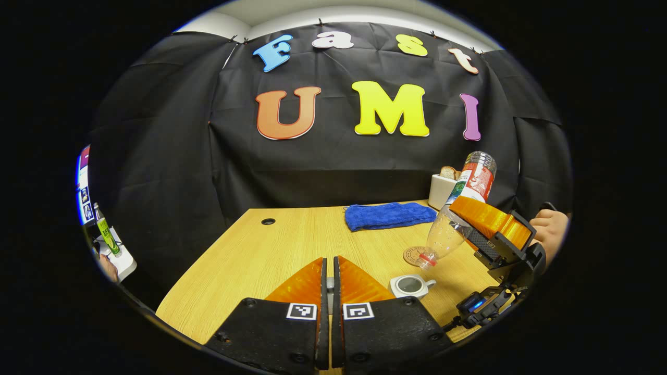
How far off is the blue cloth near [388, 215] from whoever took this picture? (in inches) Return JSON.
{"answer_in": 21.8}
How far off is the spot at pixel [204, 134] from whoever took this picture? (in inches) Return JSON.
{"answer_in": 22.9}
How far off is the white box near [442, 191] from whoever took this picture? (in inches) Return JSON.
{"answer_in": 23.1}
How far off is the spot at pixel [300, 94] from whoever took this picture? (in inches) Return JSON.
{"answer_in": 24.4}
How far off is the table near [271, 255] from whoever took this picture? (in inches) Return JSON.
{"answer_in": 14.6}
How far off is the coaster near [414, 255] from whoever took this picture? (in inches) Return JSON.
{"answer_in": 13.9}
